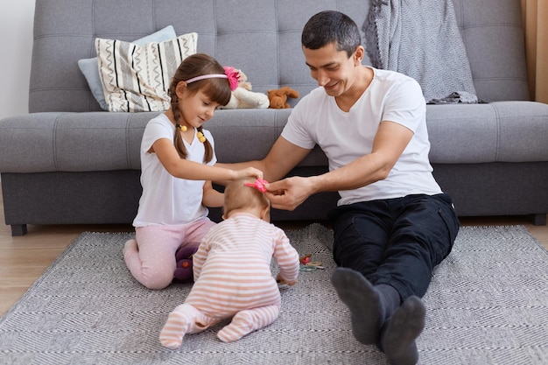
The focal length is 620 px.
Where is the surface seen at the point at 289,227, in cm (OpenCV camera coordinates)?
(6, 18, 252)

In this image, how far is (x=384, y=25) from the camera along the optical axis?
2.90 metres

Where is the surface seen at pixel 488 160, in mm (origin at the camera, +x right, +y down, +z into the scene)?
(792, -81, 2309)

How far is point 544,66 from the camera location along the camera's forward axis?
2842 mm

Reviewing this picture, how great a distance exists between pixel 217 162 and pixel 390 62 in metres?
1.03

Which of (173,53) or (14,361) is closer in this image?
(14,361)

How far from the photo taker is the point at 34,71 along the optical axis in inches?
117

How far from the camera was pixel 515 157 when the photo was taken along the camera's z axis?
2.30 meters

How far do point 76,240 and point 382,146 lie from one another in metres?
1.23

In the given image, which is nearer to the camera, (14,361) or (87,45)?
(14,361)

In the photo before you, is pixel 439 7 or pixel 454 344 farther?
pixel 439 7

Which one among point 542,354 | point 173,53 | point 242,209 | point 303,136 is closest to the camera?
point 542,354

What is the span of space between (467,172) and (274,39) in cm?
115

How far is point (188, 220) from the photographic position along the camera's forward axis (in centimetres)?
206

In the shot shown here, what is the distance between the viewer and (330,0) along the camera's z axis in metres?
2.97

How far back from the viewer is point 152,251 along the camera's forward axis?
1.93 m

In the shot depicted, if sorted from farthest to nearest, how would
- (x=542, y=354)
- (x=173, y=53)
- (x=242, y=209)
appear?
(x=173, y=53) > (x=242, y=209) > (x=542, y=354)

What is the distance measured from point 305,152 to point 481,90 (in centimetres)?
116

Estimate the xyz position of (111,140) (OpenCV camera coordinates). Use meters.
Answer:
(-0.60, -0.16, 2.31)

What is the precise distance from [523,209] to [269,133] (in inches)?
40.2

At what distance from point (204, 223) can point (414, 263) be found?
30.3 inches

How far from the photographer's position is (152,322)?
5.47ft

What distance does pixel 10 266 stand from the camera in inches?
84.3
